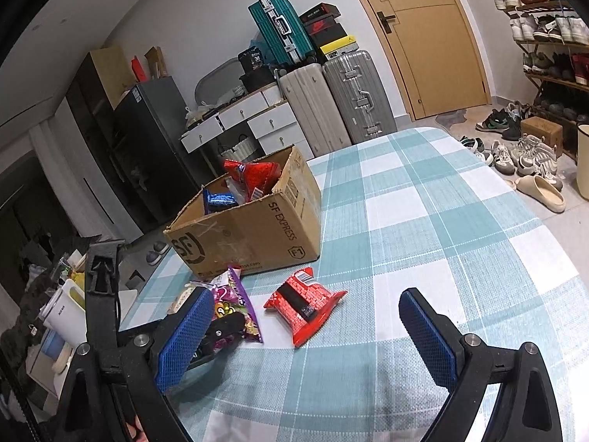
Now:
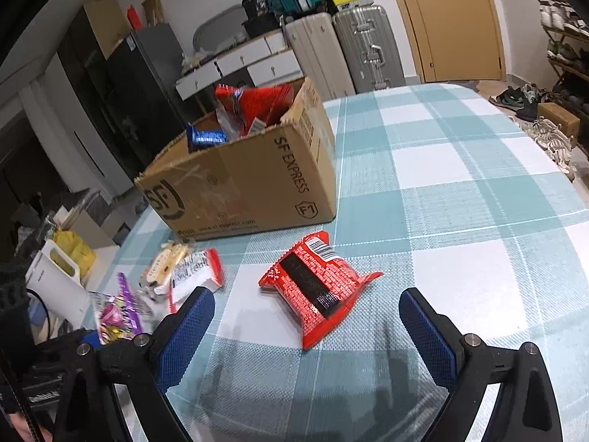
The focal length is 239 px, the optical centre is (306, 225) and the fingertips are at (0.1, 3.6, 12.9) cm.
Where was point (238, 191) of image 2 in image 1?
[245, 241]
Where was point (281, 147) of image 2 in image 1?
[273, 209]
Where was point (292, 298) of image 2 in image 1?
[285, 311]
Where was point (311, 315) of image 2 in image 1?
[297, 320]
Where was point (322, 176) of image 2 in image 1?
[305, 228]
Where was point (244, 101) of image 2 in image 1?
[247, 175]
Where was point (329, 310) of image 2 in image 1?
[309, 317]
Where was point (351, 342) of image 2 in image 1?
[328, 341]
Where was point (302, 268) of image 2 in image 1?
[291, 291]
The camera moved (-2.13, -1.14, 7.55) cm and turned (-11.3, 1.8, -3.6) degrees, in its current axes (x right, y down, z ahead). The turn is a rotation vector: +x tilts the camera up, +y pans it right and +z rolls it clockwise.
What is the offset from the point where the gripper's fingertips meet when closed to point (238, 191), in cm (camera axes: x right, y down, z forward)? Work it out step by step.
In image 1: (245, 241)
Lens distortion: small
Without the rotation = (245, 241) rotated by (11.3, -1.8, 3.6) degrees = (237, 189)
Parallax in y = 189 - 191 = -2 px, too small to triangulate
Depth by eye ≈ 20.7 cm
Right of the camera ≈ -6.2 cm
Down from the camera ≈ -3.0 cm
From the fingertips = (right, down, depth) - fingertips = (-6.2, -3.0, 20.7) - (0.1, 3.6, 12.9) = (-6.3, -6.6, 7.8) cm
Would the fingertips close on that exact spot? no
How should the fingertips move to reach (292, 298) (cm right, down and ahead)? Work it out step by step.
In image 1: (285, 311)
Lens distortion: too large to triangulate
Depth by eye ≈ 15.1 cm
Right of the camera ≈ -0.9 cm
Down from the camera ≈ 4.8 cm
From the fingertips = (right, down, depth) - fingertips = (-0.9, 4.8, 15.1) - (0.1, 3.6, 12.9) = (-1.0, 1.2, 2.2) cm
Would the fingertips close on that exact spot? no
